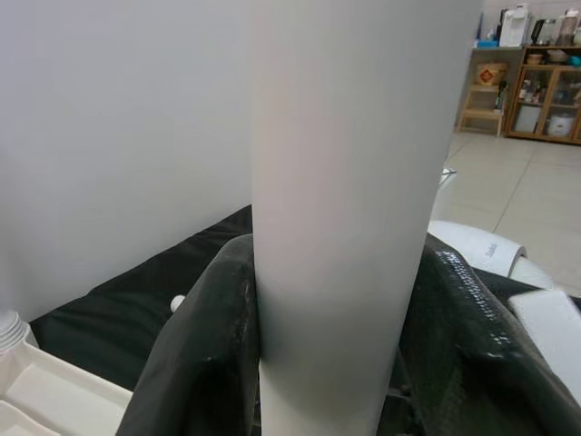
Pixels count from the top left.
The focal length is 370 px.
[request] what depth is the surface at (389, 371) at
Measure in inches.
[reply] Roughly 3.2 in.
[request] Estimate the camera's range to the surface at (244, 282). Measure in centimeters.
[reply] Around 7.0 cm.
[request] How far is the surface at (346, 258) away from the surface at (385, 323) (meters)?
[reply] Straight line: 0.018 m.
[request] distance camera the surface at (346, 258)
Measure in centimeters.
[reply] Its depth is about 6.0 cm.
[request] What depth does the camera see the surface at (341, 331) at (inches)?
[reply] Estimated at 2.7 in.
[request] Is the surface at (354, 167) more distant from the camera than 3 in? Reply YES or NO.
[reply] NO.
